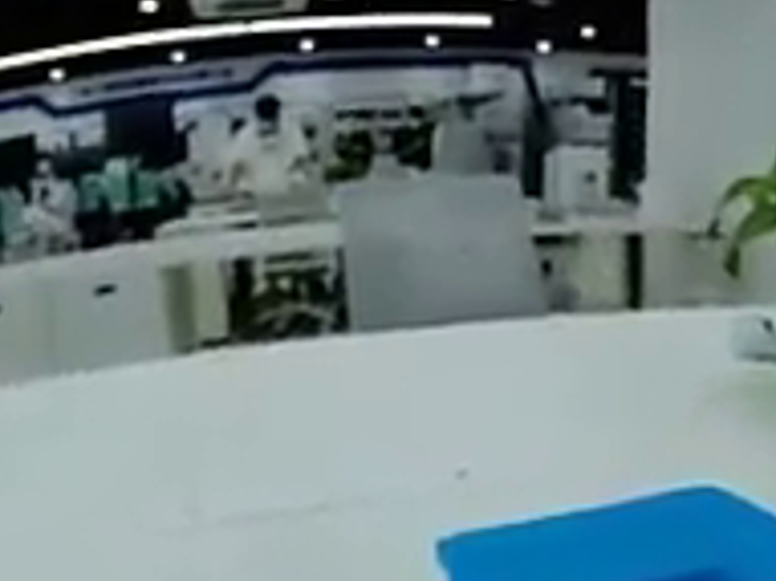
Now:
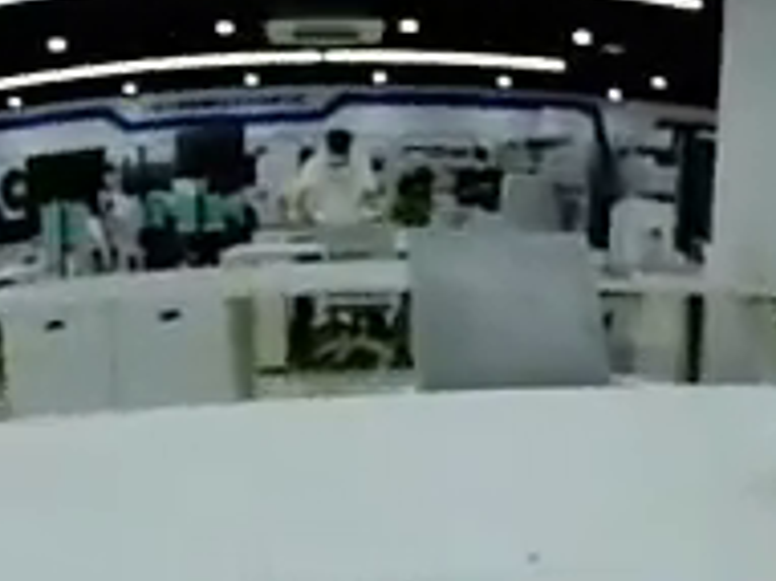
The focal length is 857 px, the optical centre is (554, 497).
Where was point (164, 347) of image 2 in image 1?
[101, 323]
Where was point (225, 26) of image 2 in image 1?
[148, 4]
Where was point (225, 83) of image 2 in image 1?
[152, 61]
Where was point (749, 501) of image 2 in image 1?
[687, 412]
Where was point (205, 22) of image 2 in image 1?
[128, 2]
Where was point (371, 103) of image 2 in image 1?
[300, 71]
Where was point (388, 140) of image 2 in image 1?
[318, 106]
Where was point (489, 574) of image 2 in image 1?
[418, 495]
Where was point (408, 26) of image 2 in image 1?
out of view
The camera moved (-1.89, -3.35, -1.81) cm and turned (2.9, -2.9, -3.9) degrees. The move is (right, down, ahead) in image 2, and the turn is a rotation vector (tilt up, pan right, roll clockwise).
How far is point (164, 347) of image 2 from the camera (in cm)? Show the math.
Match in image 1: (101, 323)
Lens distortion: too large to triangulate
Estimated depth ≈ 248.2 cm
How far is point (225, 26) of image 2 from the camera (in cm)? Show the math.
Match in image 1: (148, 4)
Lens distortion: too large to triangulate
Estimated depth ≈ 492.9 cm
